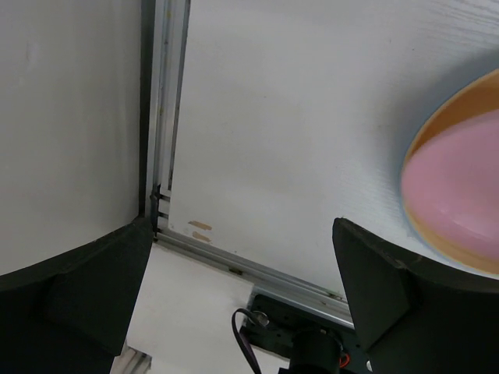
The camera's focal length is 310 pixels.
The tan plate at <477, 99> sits 22.3 centimetres from the gripper's fingertips.
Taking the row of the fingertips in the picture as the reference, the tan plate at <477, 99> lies above it.
